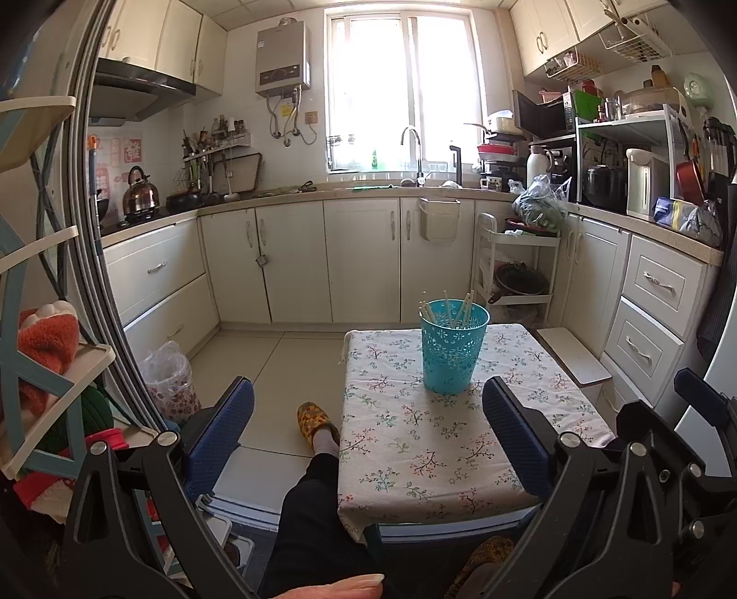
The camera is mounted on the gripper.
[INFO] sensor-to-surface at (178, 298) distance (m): 1.2
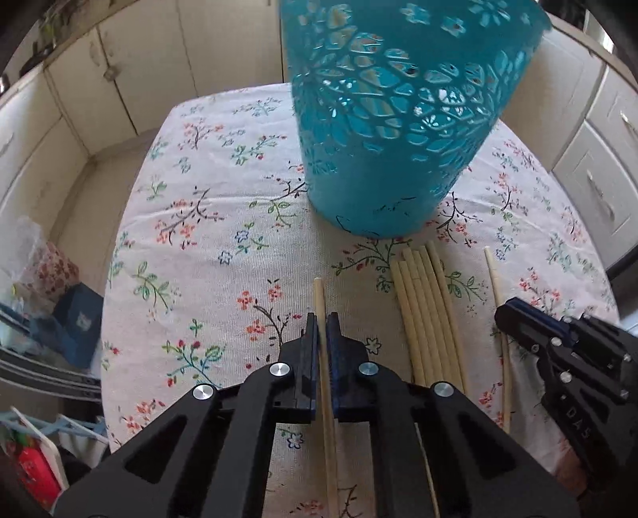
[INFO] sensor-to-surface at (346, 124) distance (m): 0.1
